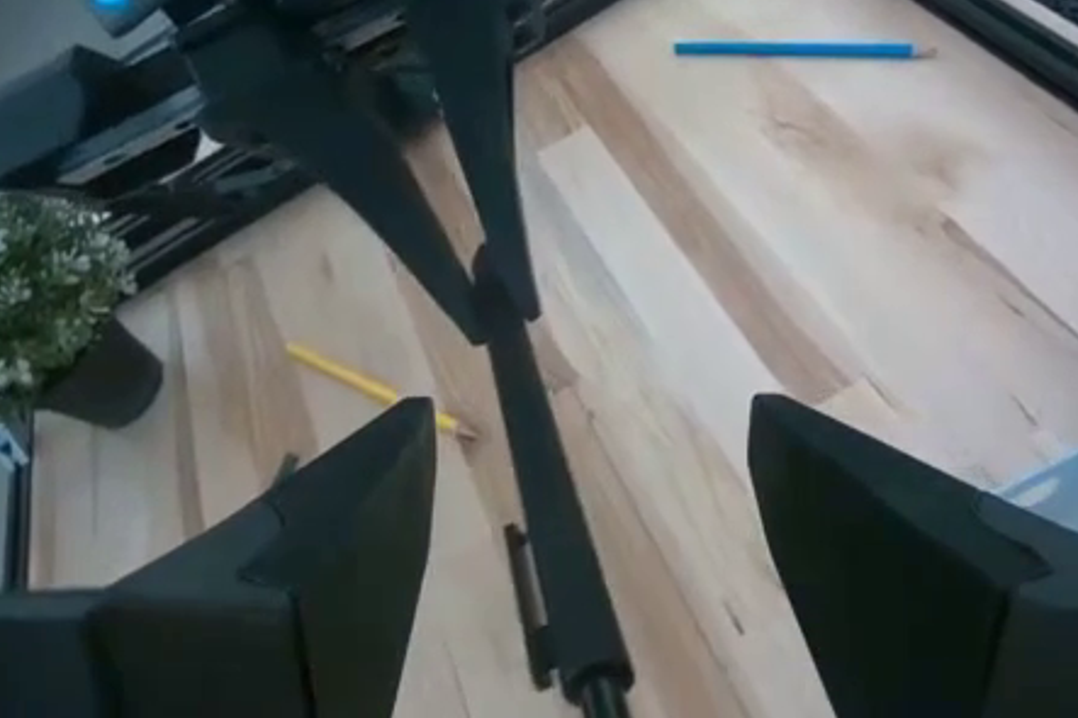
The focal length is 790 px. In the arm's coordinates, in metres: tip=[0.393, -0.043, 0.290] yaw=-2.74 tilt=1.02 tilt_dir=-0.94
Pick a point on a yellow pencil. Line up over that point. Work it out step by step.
Yellow pencil: at (358, 380)
Where the gripper would land: (777, 714)
Gap right in the picture ≈ -0.232 m
Gap up in the picture ≈ 0.205 m
Picture right, in the arm's axes = (cos(yaw), sin(yaw)) = (cos(-2.74), sin(-2.74)) = (-0.920, -0.391)
Picture up, in the arm's axes = (-sin(yaw), cos(yaw)) = (0.391, -0.920)
Move = gap right * picture right + gap up * picture up = -0.232 * (-0.920, -0.391) + 0.205 * (0.391, -0.920) = (0.294, -0.098) m
Goal = tip + move = (0.393, -0.043) + (0.294, -0.098) = (0.687, -0.141) m
Length of the move = sqrt(0.294^2 + (-0.098)^2) = 0.310 m
Already lined up (within 0.02 m)? 0.310 >= 0.02, so no
